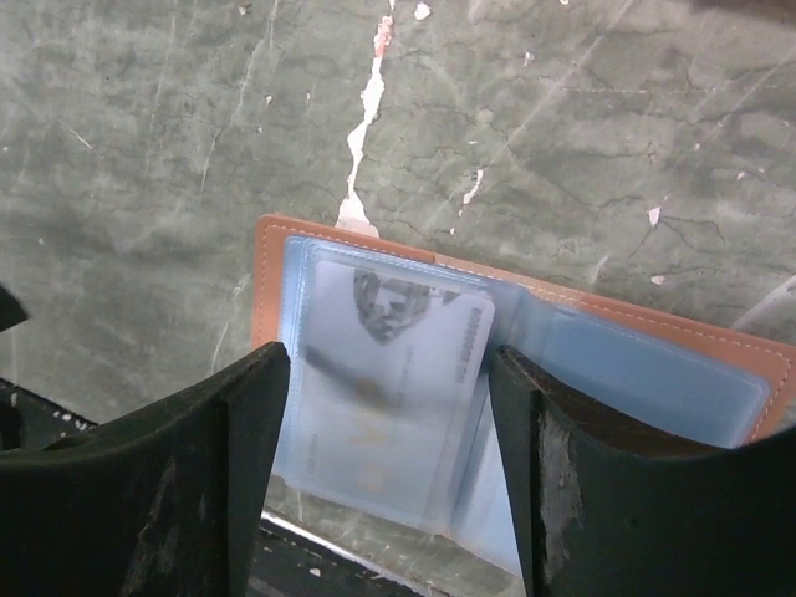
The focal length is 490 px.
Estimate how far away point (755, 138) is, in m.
0.116
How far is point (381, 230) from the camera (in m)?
0.151
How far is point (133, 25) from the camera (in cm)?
15.3
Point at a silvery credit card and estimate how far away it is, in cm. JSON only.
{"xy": [393, 347], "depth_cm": 14.9}
